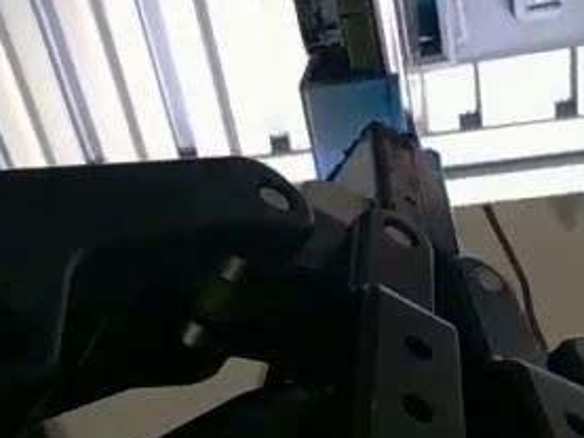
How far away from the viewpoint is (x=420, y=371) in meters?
0.087

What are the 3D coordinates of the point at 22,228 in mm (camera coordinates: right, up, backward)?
(-26, -1, -83)

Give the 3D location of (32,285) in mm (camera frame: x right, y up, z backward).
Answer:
(-23, -6, -77)

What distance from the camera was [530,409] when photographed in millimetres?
89

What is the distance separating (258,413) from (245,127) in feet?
0.910

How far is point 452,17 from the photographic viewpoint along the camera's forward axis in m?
0.288

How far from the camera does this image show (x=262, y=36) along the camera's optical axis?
0.331 meters

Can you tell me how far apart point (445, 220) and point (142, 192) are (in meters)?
0.057

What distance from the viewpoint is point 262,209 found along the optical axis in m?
0.104

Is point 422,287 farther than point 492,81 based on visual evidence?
No

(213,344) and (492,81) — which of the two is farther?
(492,81)

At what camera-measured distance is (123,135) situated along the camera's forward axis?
1.177 feet

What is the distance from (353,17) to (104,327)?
94 millimetres

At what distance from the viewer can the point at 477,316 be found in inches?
4.31

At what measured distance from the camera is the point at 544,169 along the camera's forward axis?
0.350m

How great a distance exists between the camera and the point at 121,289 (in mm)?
93

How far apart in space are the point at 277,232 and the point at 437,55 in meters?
0.199

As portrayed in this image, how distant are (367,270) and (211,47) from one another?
24.6 cm

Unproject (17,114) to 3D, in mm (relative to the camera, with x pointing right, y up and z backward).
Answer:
(-114, 44, -358)

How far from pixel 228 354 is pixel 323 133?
7.9cm
